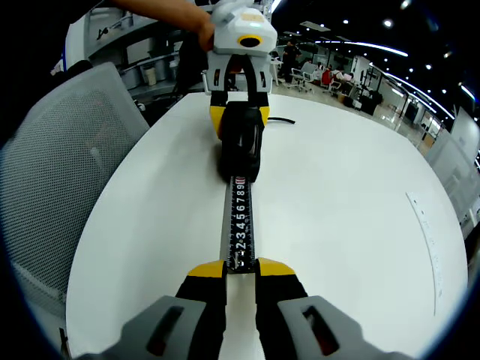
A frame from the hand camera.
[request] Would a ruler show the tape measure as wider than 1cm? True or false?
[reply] True
